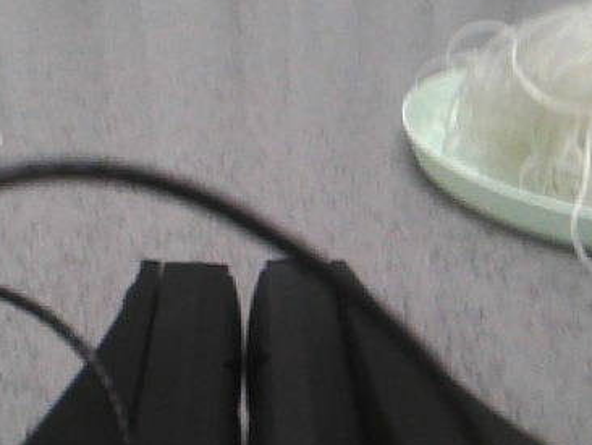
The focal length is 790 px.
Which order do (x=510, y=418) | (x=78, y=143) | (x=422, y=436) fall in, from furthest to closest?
(x=78, y=143), (x=510, y=418), (x=422, y=436)

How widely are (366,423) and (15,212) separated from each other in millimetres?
273

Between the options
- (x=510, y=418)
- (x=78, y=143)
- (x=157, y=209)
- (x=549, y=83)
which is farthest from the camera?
(x=78, y=143)

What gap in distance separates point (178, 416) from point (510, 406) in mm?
176

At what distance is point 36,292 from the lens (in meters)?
0.281

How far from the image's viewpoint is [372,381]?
0.287ft

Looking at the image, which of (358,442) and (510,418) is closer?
(358,442)

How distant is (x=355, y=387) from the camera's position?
94mm

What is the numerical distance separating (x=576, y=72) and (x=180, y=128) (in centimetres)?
20.0

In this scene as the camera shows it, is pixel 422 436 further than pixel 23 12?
No

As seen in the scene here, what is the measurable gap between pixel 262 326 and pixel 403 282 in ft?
0.629

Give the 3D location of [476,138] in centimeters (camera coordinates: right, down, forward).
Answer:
(7.4, -3.5, 33.1)

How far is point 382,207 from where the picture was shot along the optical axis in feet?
1.119

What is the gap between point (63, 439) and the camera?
0.075 m

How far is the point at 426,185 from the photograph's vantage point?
1.188 ft

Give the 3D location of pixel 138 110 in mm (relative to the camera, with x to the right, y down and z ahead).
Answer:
(-88, -62, 433)

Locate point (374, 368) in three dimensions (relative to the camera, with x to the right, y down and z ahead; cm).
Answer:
(0.8, 1.6, 9.0)

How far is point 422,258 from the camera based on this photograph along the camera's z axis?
307 mm

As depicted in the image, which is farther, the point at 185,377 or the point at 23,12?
the point at 23,12

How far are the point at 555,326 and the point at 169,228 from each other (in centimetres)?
14.7

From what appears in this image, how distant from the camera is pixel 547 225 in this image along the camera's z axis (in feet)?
1.028

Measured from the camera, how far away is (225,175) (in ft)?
1.196

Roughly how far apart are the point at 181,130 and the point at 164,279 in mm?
310
